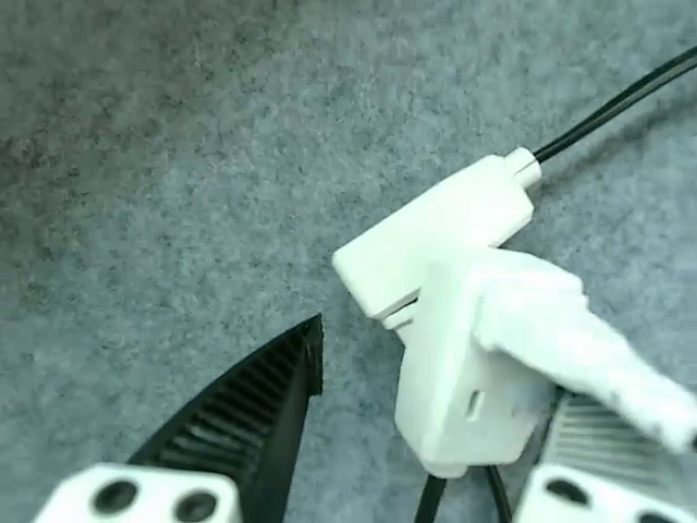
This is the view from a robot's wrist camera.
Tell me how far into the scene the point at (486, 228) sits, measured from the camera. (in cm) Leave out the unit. 11.6
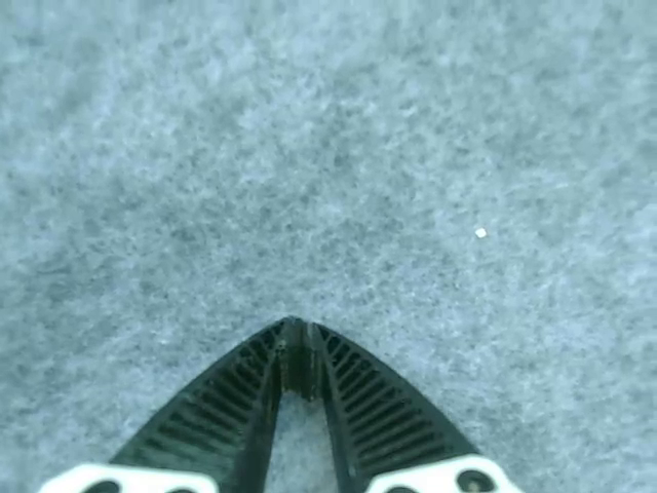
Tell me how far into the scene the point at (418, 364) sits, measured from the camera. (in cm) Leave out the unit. 12.0
